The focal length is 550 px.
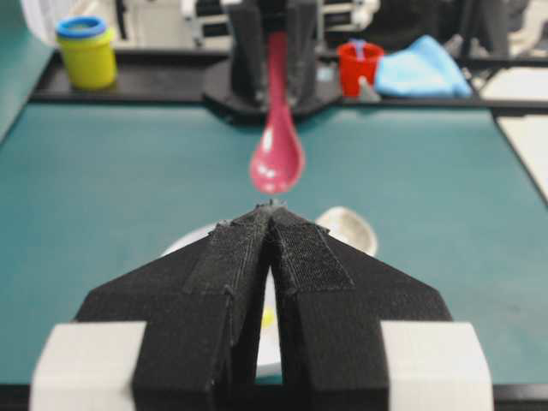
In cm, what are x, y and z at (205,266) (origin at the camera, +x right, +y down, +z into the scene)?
(-0.8, 0.9, 7.5)

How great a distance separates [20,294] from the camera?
0.48 m

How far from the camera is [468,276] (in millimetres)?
507

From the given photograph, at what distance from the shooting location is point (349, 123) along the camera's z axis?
0.74m

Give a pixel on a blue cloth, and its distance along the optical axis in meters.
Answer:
[425, 68], 0.847 meters

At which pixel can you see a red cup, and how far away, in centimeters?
(357, 66), 79.7 centimeters

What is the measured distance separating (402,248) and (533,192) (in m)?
0.20

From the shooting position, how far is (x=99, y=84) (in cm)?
81.1

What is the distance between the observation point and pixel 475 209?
0.59m

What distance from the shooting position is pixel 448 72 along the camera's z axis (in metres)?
0.84

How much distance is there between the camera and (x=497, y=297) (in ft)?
1.60

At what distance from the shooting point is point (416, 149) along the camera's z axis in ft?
2.26

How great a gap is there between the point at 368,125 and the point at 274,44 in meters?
0.45

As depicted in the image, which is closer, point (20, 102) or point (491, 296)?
point (491, 296)

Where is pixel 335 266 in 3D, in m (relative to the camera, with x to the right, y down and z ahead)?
(0.010, 0.009, 0.074)

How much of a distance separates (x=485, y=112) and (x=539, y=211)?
0.23 meters

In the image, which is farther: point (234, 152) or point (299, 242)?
point (234, 152)

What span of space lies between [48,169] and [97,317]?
0.62 metres

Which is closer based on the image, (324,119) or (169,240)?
(169,240)

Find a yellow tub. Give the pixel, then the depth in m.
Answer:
(86, 51), 0.772 m
